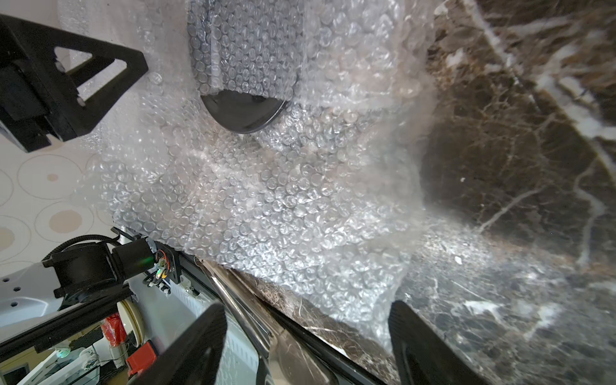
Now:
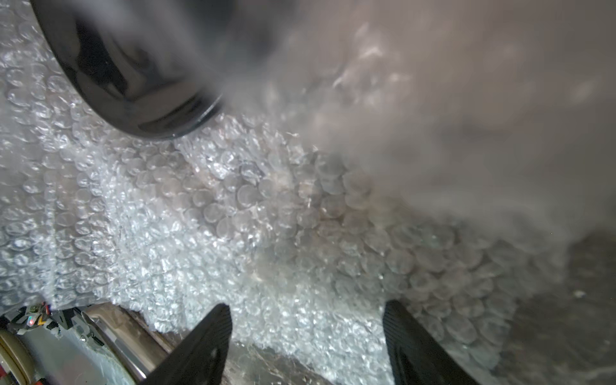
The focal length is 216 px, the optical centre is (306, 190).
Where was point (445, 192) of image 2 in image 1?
[391, 137]
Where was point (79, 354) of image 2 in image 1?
[181, 307]
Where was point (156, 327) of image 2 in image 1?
[237, 267]
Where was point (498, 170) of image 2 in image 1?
[412, 120]
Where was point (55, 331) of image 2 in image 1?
[166, 291]
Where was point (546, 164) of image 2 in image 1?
[431, 113]
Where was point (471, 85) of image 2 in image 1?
[393, 82]
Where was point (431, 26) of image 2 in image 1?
[372, 59]
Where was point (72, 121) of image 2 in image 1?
[199, 134]
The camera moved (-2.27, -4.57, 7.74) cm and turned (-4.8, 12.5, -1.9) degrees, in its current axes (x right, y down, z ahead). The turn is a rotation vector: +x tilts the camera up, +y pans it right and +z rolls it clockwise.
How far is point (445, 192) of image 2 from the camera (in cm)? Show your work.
Same point in image 1: (391, 137)
Lens distortion: small
With the camera's turn undone = (391, 137) rotated by (4.8, -12.5, 1.9) degrees = (343, 123)
Shift in x = 343 - 445 = -102 px
Pixels from centre = 343 - 306 = 37 px
Depth = (focal length * move right - pixels from centre * move ahead) / shift = (216 * (-2.27) - 37 * 7.74) / (-102) = (-490.32 - 286.38) / (-102) = -776.7 / (-102) = 7.6 cm
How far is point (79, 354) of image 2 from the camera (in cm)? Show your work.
Same point in image 1: (181, 307)
Lens distortion: small, but non-square pixels can throw off triangulation
Estimated depth ~ 32.3 cm
